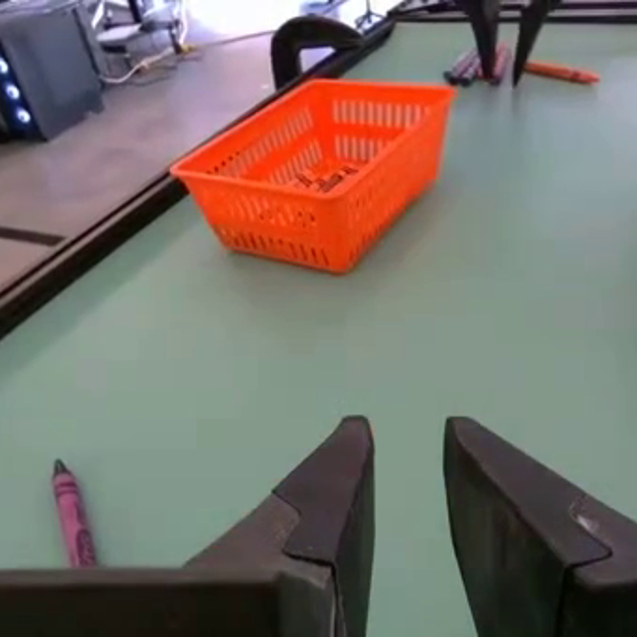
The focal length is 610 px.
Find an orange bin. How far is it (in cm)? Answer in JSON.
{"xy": [290, 208], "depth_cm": 33.0}
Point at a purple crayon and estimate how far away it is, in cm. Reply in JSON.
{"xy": [73, 522], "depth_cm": 23.9}
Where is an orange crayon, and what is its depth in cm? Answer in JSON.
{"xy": [552, 71], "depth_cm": 56.2}
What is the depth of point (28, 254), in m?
1.931
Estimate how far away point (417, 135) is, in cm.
37.1
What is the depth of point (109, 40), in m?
3.296
